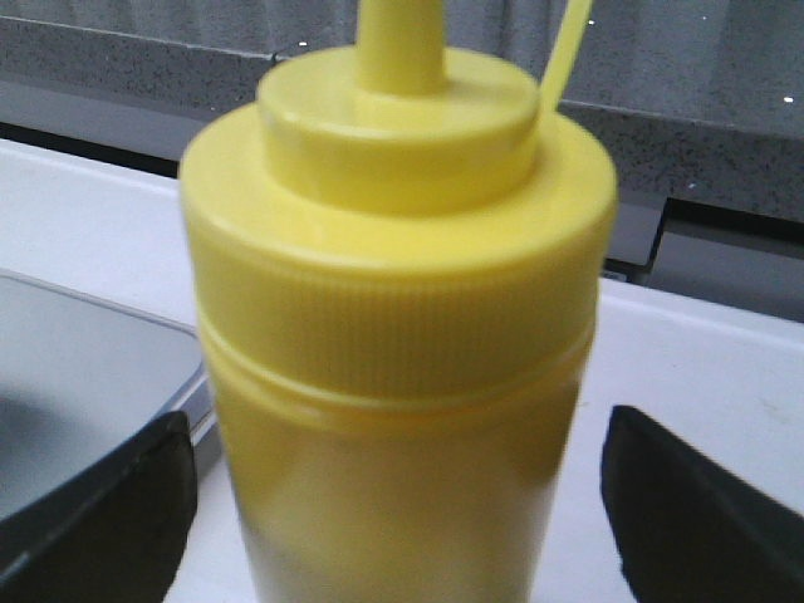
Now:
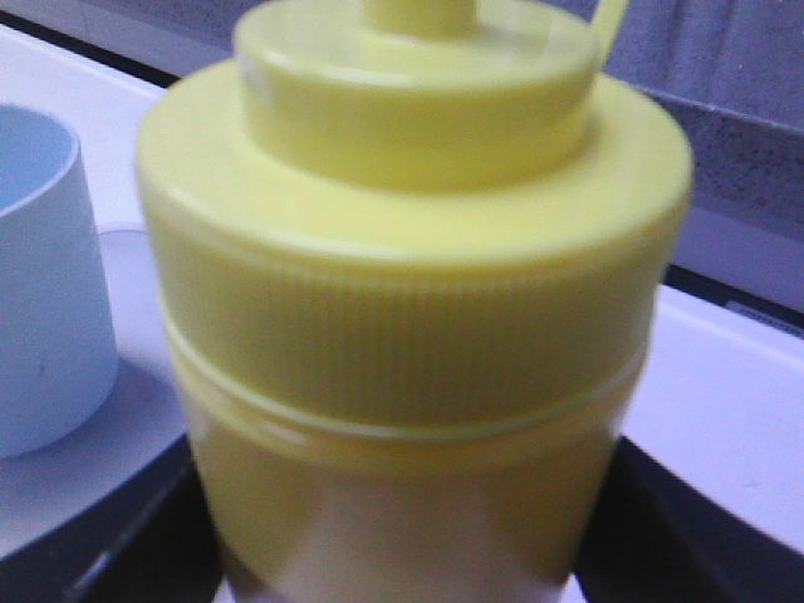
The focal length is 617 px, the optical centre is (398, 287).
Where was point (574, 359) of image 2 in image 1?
moved
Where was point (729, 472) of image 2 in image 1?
hidden
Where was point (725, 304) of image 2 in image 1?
hidden
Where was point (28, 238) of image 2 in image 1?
out of view
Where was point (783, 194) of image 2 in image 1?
hidden
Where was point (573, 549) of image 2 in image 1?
on the gripper
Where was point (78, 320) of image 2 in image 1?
out of view
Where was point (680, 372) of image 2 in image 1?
hidden
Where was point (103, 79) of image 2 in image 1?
out of view
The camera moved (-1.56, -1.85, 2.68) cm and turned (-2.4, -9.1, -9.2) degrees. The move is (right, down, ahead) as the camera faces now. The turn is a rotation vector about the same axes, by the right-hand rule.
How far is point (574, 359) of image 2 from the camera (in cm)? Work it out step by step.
Same point in image 1: it moved, so can't triangulate
Estimated depth ≈ 6.1 cm
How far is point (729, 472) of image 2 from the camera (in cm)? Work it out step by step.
Same point in image 1: hidden, so can't triangulate
Estimated depth ≈ 23.4 cm
